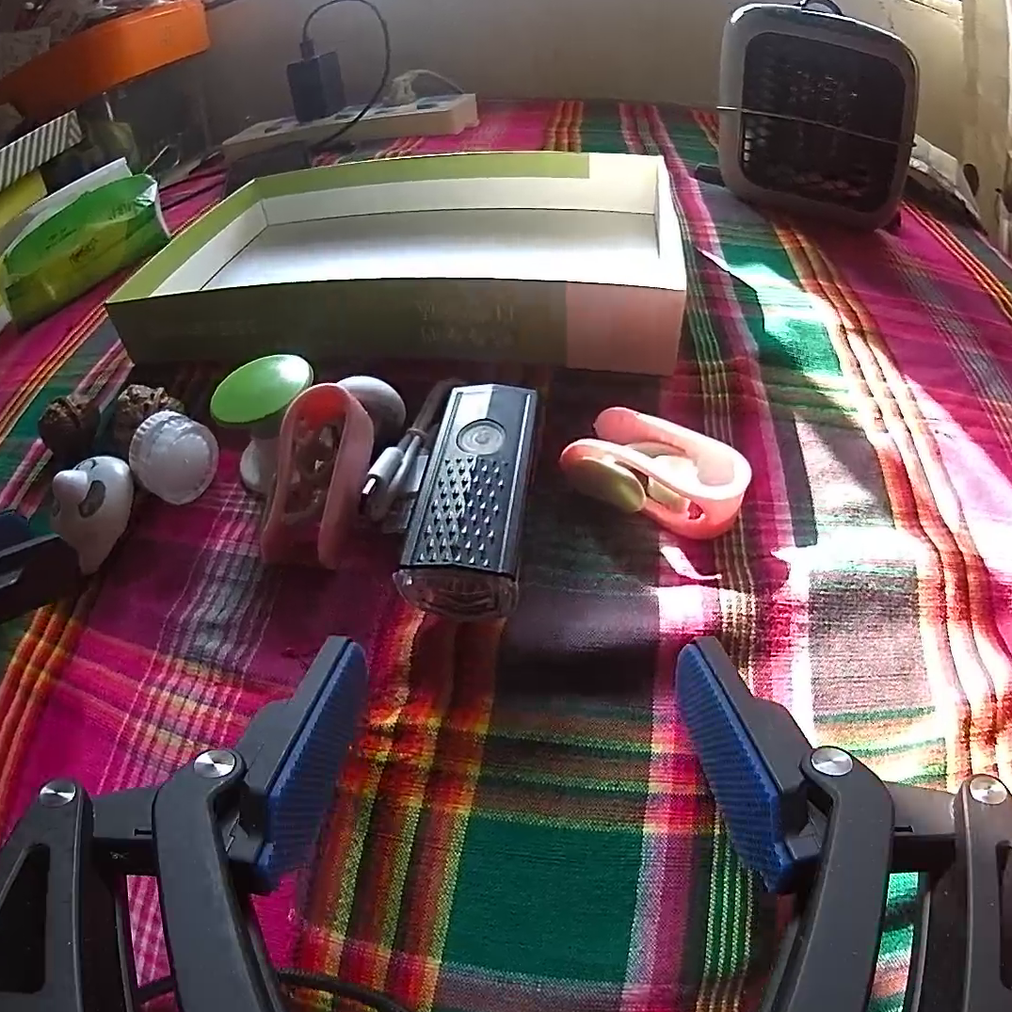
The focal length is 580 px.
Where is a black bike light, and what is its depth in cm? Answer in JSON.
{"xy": [469, 494], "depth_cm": 13.2}
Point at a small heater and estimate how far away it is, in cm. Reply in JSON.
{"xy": [817, 113], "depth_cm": 23.4}
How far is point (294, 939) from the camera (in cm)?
8.9
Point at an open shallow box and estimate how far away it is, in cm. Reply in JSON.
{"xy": [426, 245], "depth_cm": 26.7}
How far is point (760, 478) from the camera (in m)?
0.16
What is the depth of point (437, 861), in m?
0.10
